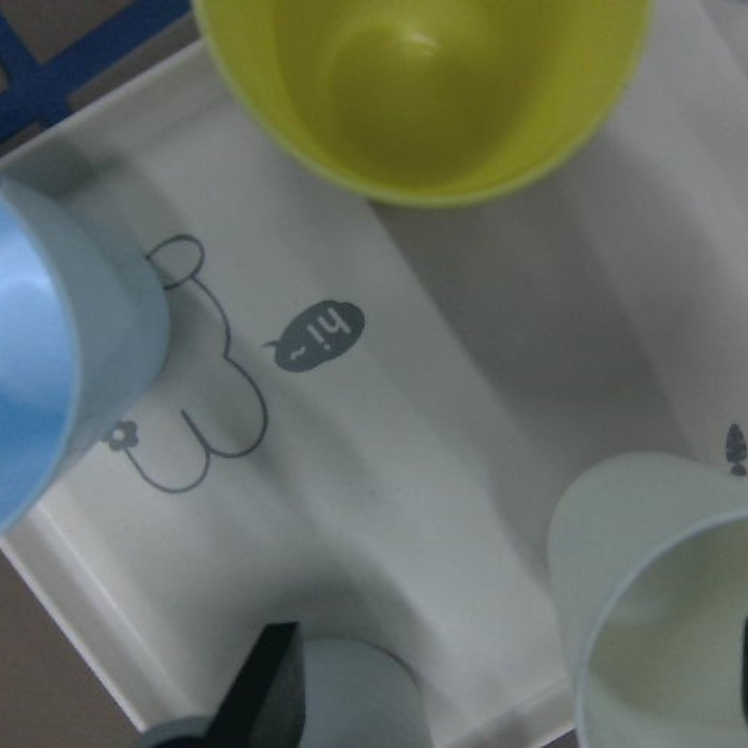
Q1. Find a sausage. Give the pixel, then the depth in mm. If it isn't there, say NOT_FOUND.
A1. NOT_FOUND

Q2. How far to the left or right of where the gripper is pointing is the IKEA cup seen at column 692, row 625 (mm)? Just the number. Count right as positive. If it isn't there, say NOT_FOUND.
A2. +57

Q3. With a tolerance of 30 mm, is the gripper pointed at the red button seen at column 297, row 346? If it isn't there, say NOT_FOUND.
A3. NOT_FOUND

